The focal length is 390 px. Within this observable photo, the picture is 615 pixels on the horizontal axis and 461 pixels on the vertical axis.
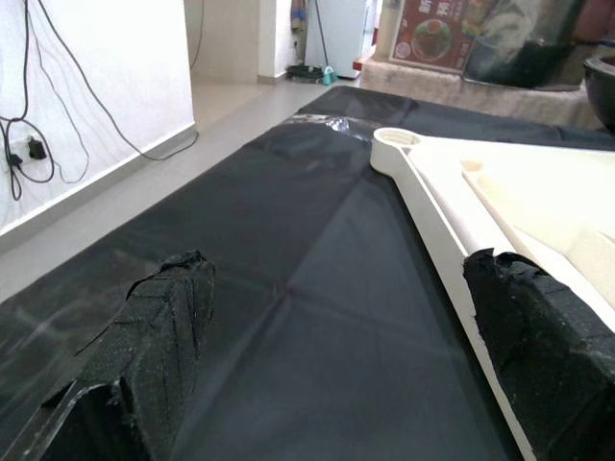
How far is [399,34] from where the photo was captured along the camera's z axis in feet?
3.016

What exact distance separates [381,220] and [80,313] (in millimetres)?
228

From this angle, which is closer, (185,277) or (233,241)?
(185,277)

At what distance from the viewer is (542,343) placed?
2.82 inches

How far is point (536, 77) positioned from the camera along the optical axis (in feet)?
2.856

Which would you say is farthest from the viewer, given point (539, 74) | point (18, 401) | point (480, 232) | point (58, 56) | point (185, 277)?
point (58, 56)

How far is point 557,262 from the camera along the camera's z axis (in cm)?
28.4

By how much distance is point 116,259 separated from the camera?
26.5 centimetres

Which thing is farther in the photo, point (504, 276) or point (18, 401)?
point (18, 401)

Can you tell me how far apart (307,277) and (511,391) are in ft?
0.621

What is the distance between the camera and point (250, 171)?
1.276 ft

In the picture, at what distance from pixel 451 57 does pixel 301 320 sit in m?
0.874

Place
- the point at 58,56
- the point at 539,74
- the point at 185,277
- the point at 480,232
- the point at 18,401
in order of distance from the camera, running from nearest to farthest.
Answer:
the point at 185,277 < the point at 18,401 < the point at 480,232 < the point at 539,74 < the point at 58,56

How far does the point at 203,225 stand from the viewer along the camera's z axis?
0.307 metres

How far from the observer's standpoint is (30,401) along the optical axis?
17.9 centimetres

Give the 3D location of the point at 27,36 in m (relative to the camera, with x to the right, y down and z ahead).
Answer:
(-0.849, -0.577, 1.187)

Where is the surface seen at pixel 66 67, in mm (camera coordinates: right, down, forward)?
(-822, -545, 1331)

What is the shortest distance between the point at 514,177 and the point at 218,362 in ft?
1.023

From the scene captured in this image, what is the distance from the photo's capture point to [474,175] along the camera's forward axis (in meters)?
0.352

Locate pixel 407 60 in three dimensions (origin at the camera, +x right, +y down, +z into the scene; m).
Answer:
(0.238, -0.402, 0.939)

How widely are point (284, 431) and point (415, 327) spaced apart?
10.1 centimetres

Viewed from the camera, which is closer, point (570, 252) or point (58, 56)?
point (570, 252)

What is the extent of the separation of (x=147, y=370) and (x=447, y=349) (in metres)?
0.198
